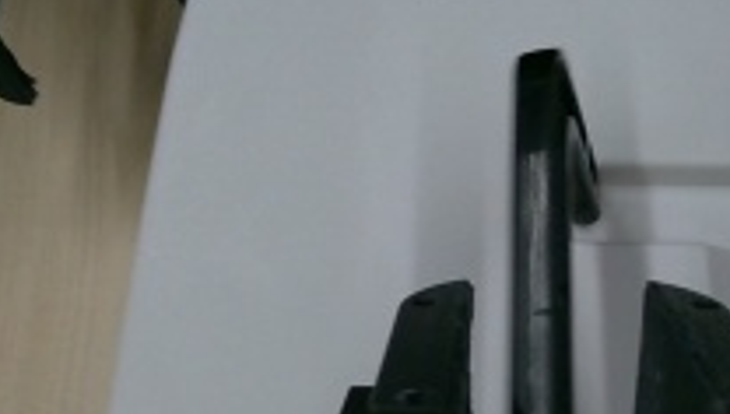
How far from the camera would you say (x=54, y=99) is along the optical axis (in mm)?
356

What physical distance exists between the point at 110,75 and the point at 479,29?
9.04 inches

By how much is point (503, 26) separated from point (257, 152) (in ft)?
0.196

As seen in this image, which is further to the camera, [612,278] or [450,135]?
[450,135]

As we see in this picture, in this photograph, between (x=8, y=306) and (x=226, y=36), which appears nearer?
(x=226, y=36)

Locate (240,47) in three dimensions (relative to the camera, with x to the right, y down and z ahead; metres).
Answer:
(-0.026, -0.034, 0.177)

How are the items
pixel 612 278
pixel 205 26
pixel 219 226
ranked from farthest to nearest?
pixel 205 26 → pixel 219 226 → pixel 612 278

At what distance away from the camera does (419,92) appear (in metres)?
0.165

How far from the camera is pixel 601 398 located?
122 mm

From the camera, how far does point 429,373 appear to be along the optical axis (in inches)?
3.10

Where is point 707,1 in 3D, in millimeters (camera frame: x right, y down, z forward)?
(76, -46, 165)

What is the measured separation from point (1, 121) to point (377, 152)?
25.1 cm

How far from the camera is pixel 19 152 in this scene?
13.71 inches

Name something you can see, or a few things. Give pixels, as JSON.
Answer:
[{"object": "thin black carry handle", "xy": [538, 303]}]

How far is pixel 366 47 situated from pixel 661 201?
72 millimetres

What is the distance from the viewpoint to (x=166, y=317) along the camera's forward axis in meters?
0.153

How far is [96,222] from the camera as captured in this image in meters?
0.328

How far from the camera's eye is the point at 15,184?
1.122 feet
